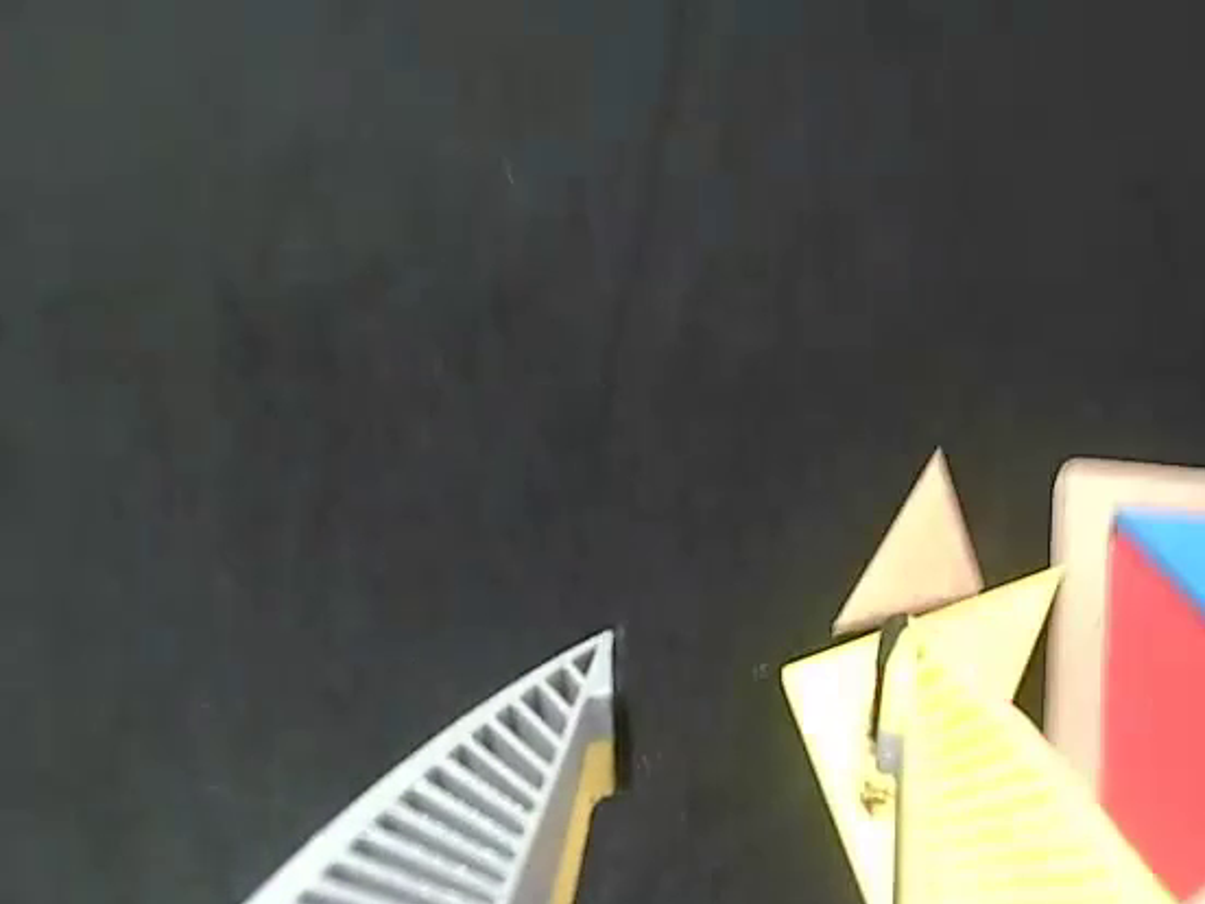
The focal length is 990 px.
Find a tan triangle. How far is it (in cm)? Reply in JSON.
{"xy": [924, 566], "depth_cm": 23.4}
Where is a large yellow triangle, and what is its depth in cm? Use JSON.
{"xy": [983, 638], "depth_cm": 23.0}
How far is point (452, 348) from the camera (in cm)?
25.0
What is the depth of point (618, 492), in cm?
24.0
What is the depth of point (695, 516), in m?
0.238
